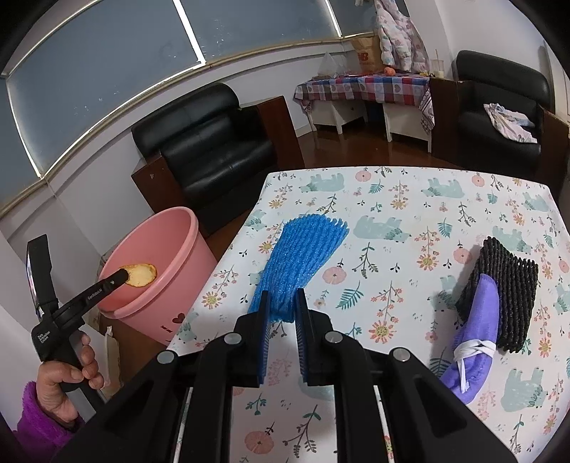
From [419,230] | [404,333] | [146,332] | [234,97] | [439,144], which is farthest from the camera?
[234,97]

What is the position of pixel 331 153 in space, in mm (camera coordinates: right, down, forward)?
(364, -680, 1563)

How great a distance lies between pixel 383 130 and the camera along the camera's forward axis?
163.6cm

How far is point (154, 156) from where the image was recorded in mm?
961

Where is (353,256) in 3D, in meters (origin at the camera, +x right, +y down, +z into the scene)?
(0.072, 0.015, 0.219)

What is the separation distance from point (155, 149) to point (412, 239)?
156.5 centimetres

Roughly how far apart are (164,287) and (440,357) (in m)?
0.285

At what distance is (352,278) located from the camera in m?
0.201

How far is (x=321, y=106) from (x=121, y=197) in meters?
1.922

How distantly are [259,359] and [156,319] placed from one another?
0.246m

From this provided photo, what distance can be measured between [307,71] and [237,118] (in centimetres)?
114.3

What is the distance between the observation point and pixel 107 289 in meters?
0.182

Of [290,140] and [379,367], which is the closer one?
[379,367]

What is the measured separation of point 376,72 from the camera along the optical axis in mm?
1255

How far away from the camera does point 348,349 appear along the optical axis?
2.65 inches

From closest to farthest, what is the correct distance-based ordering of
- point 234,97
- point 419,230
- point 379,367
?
point 379,367
point 419,230
point 234,97

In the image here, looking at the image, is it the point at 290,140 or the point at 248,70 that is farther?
the point at 248,70

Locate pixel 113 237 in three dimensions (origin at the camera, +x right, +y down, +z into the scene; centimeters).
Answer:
(-147.6, -4.1, 147.6)

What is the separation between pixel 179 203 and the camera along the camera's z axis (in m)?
1.013

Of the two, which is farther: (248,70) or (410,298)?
(248,70)

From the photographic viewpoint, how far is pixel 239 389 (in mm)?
152

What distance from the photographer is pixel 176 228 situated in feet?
1.236

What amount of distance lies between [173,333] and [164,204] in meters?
0.886
